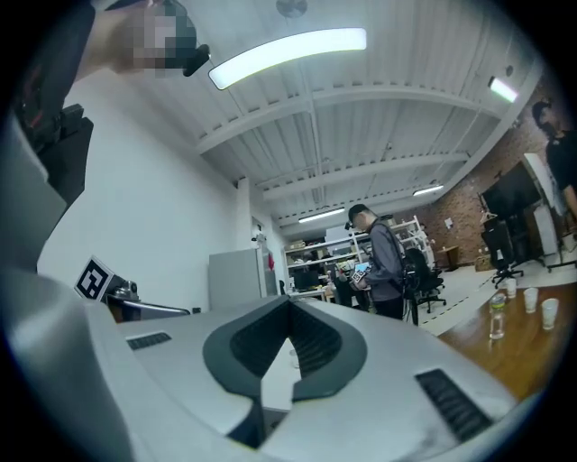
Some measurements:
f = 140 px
What depth would a depth sensor at the camera report for point <266, 269>? Round it.
1.2m

Can you tell how far point <249, 206> is from the camera? Round it.
2.1m

Could you tell me how far apart point <326, 259> and point <266, 269> really are? Round it.
2.5m

How far is point <180, 133> from where the picture was taken? Round it.
1.2m

Taking depth into account, what's the distance between point <249, 206> and point <325, 132>? Round it.
1.6m

Which is further off, point <326, 259> or point <325, 132>?
point <326, 259>

Find the depth of point <208, 118>. Round it.
1.2m

